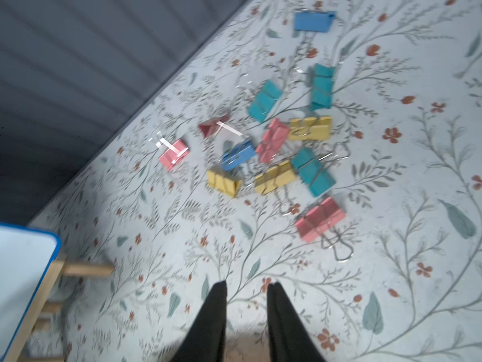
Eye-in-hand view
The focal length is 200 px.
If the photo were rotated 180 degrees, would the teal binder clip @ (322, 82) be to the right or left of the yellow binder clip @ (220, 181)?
Left.
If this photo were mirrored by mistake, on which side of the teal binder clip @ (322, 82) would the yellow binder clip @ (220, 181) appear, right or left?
Right.
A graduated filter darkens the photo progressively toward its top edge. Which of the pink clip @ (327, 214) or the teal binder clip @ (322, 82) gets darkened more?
The teal binder clip.
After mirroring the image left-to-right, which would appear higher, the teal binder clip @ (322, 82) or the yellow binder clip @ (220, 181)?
The teal binder clip.
